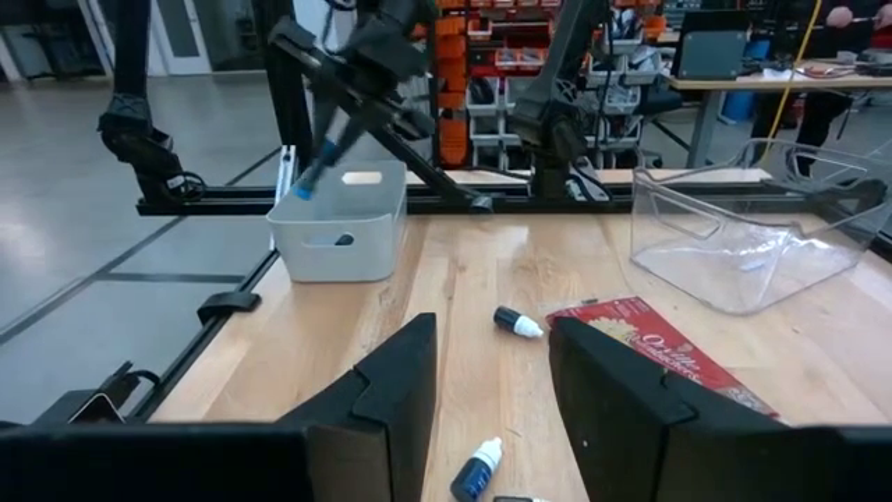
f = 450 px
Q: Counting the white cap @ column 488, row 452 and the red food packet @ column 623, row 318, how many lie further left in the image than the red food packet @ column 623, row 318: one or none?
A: One
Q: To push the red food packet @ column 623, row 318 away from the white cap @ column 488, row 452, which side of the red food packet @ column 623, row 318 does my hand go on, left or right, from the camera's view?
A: Left
